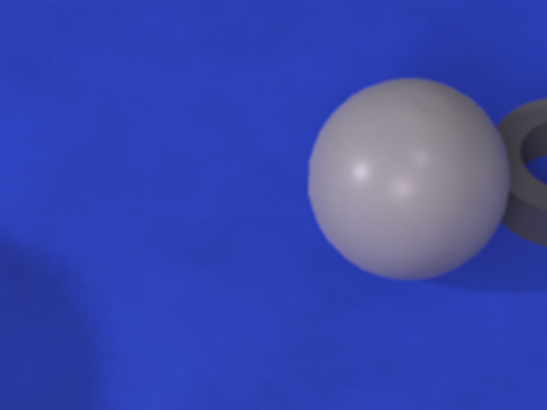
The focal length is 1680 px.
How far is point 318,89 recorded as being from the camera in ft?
2.065

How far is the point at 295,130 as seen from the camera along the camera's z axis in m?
0.616

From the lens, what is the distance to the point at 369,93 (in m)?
0.546

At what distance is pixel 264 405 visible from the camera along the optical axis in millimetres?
541

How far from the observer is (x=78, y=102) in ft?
2.052

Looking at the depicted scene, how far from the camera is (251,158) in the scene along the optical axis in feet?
1.995
